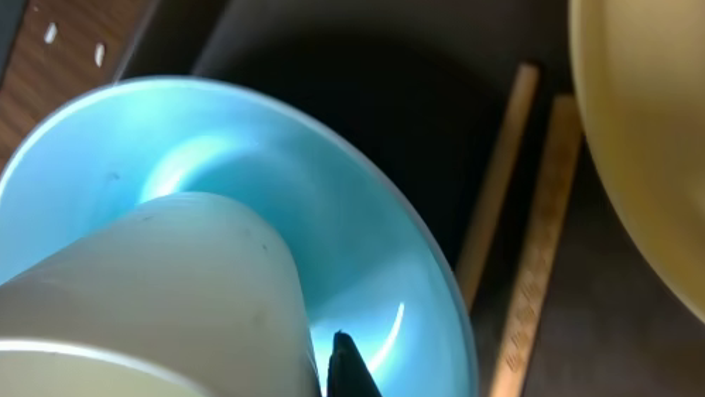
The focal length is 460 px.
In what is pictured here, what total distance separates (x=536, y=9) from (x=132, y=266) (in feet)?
0.35

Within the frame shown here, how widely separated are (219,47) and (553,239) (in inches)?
4.09

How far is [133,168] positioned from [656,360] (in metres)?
0.15

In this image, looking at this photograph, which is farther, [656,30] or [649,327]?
[649,327]

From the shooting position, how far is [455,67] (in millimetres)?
118

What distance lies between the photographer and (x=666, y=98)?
109mm

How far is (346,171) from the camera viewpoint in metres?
0.12

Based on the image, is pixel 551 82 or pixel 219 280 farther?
pixel 551 82

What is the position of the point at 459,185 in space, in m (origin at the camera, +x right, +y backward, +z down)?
(0.028, -0.125, -0.003)

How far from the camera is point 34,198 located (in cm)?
10.8

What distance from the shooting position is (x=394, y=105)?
4.85 inches

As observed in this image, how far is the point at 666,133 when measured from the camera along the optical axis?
0.359ft

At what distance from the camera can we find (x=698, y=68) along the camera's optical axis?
0.11m

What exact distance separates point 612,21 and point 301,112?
0.245ft

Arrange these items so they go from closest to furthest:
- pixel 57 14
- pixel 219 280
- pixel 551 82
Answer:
pixel 219 280, pixel 551 82, pixel 57 14

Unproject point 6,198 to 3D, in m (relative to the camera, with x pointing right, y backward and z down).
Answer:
(-0.084, -0.103, 0.000)

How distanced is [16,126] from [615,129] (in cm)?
18.1

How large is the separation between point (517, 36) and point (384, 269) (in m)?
0.07

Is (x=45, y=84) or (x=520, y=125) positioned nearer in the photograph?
(x=520, y=125)

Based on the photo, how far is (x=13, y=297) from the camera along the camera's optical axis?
64 millimetres

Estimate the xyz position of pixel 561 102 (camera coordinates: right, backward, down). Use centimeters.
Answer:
(5.0, -11.5, -2.3)

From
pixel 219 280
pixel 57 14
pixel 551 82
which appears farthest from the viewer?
pixel 57 14

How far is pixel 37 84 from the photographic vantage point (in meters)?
0.14
